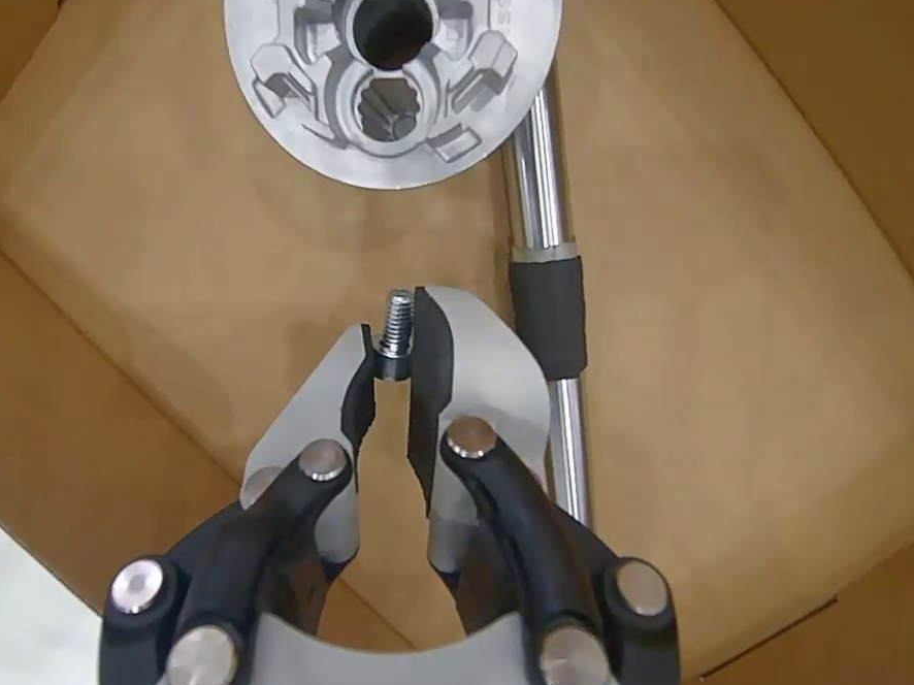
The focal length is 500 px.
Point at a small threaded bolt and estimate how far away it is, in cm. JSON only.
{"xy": [391, 338], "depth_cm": 12.0}
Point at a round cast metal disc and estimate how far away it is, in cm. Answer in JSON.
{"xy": [395, 30], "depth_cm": 9.1}
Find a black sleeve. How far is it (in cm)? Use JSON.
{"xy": [550, 285], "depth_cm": 13.1}
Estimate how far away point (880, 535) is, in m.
0.15
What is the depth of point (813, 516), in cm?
15.3
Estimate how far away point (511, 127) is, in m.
0.09
